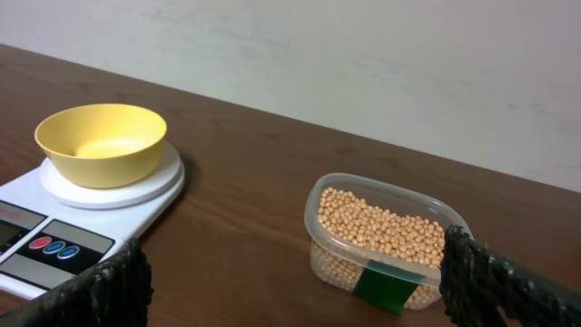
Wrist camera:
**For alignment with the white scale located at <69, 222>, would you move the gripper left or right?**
left

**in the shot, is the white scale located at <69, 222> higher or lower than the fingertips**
higher

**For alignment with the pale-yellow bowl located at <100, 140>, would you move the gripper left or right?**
left

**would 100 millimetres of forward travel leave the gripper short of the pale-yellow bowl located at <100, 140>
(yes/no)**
yes

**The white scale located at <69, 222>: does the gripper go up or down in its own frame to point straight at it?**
down

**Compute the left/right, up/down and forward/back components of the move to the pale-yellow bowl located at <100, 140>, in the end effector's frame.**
22.4 centimetres to the left; 4.9 centimetres down; 25.3 centimetres forward

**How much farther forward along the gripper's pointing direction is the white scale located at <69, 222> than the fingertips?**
approx. 15.0 centimetres

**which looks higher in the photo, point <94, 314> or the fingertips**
the fingertips

